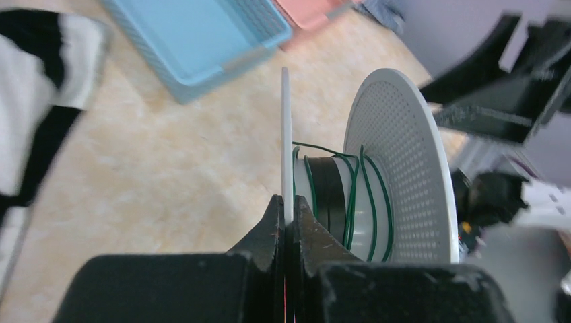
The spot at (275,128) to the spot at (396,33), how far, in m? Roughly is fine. About 0.42 m.
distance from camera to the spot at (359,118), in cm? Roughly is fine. The depth is 21 cm.
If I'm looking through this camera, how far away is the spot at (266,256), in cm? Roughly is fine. I'd estimate 7 cm.
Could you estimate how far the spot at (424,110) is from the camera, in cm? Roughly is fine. About 13 cm.
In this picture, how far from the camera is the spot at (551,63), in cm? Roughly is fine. That's 22 cm.
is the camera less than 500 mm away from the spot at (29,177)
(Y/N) Y
